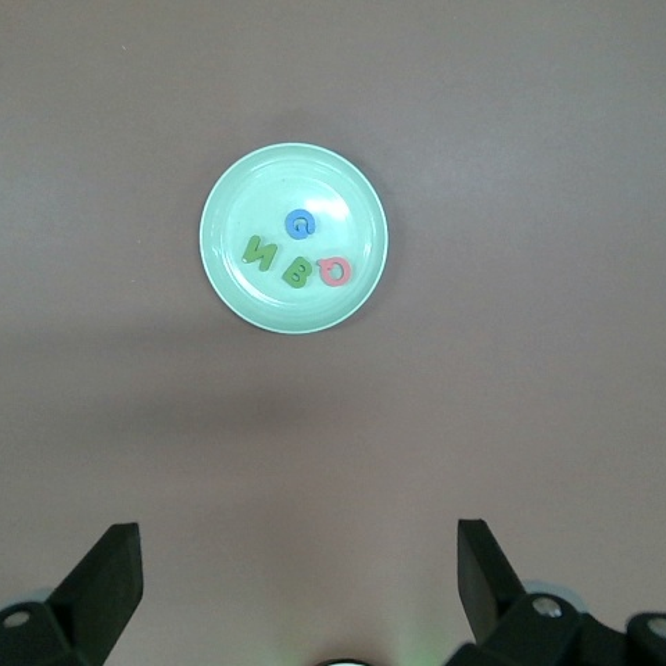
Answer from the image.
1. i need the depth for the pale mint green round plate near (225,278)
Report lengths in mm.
The camera is 581 mm from the pale mint green round plate near (225,278).
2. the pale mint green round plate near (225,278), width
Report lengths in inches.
The pale mint green round plate near (225,278): about 7.8 in.
